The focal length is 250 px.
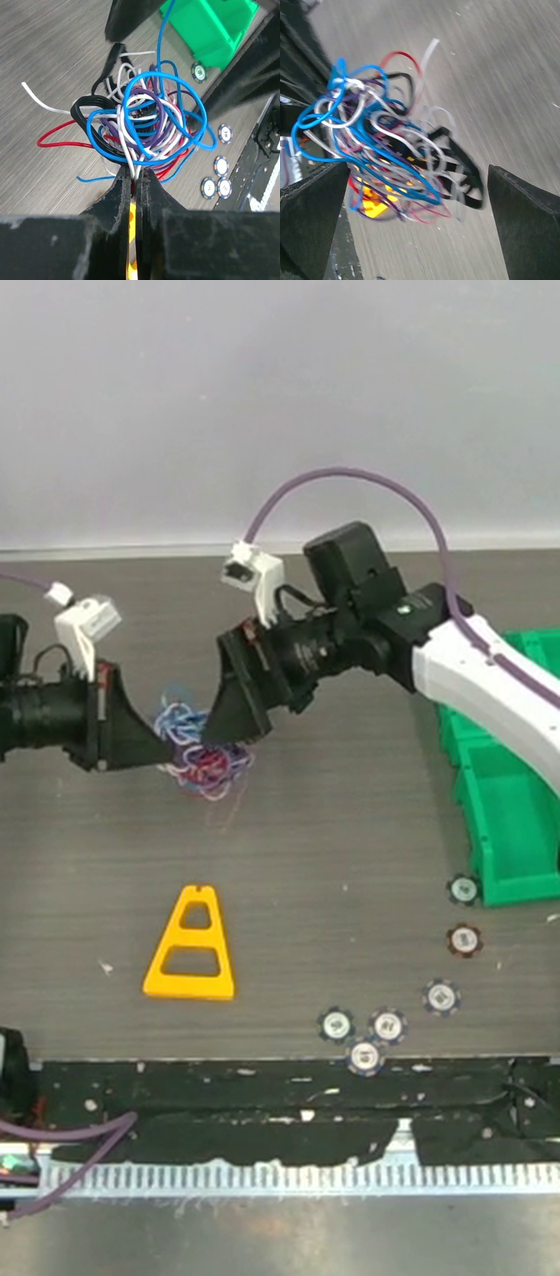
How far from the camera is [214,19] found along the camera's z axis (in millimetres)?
389

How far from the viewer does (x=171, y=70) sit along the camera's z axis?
43.3 cm

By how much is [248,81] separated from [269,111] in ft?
1.71

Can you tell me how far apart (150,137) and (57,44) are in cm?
25.1

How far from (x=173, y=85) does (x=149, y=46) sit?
0.244 ft

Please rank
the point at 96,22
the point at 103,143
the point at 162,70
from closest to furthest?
the point at 103,143 < the point at 96,22 < the point at 162,70

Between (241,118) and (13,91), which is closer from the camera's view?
(13,91)

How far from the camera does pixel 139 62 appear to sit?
0.40m

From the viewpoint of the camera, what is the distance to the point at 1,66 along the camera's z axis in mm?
286

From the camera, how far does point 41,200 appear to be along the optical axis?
0.963 ft

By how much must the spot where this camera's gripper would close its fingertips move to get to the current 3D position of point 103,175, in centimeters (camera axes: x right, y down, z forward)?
(-4.7, 2.9, 19.2)

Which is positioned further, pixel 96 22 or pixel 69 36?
pixel 96 22

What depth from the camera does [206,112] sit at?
13.7cm

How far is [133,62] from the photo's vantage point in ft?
1.28

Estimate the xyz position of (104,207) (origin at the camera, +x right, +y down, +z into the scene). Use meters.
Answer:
(-0.012, 0.023, 0.084)

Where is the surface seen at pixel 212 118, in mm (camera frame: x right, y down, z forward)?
(41, -12, 144)

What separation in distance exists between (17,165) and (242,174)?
1.372 feet

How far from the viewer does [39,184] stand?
11.60 inches

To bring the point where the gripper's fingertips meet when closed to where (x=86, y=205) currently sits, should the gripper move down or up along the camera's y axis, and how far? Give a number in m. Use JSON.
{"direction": "down", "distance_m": 0.065}

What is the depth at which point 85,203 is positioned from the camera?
322mm

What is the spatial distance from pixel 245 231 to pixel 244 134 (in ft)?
1.77

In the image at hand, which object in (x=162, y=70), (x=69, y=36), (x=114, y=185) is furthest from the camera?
(x=162, y=70)

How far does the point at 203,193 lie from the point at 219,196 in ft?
0.15

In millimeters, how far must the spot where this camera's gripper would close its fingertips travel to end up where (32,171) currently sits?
189

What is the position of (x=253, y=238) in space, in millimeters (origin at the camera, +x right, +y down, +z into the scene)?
(14, 13, 32)

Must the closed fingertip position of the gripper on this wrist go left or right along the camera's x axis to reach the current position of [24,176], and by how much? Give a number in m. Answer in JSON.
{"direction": "left", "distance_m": 0.130}

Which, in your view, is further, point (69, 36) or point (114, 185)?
point (69, 36)
